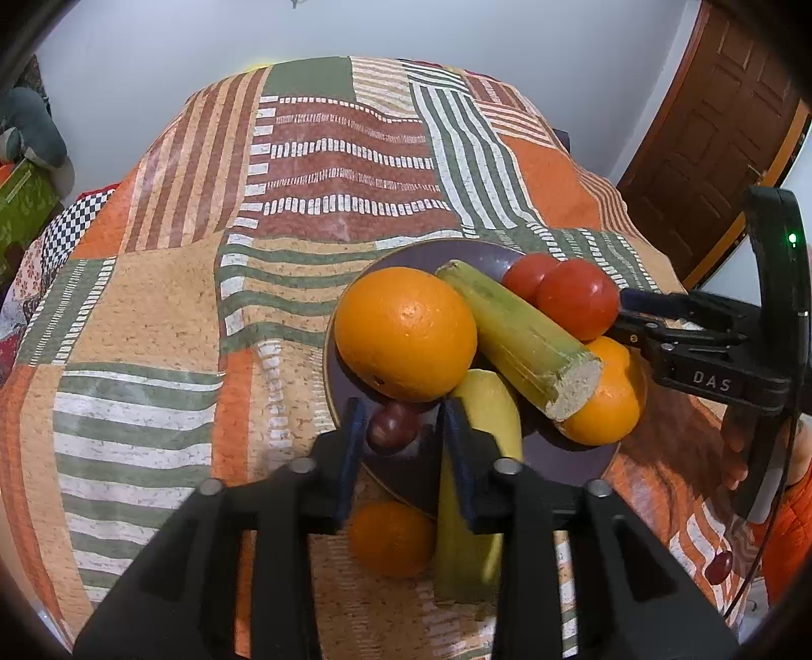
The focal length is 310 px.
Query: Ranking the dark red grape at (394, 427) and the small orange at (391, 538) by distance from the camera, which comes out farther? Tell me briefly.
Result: It's the dark red grape.
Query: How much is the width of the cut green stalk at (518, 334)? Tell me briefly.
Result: Maybe 35 mm.
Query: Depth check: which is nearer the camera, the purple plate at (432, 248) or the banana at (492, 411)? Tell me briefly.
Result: The nearer one is the banana.
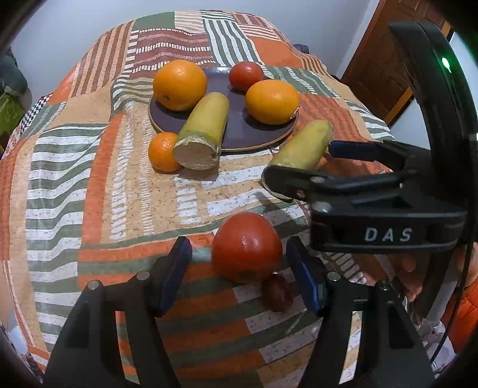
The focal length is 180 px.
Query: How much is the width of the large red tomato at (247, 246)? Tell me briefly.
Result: Maybe 42 mm.
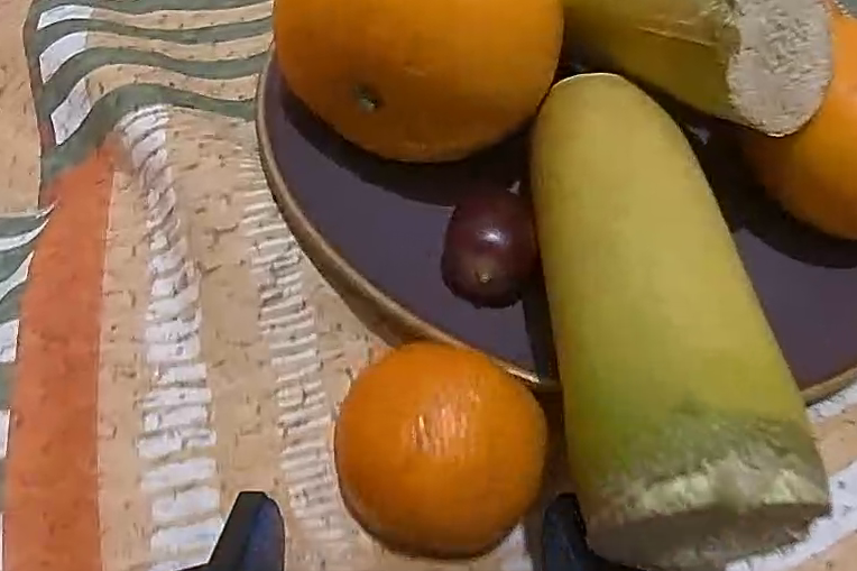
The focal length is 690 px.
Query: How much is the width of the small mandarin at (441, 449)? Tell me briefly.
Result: Maybe 35 mm.
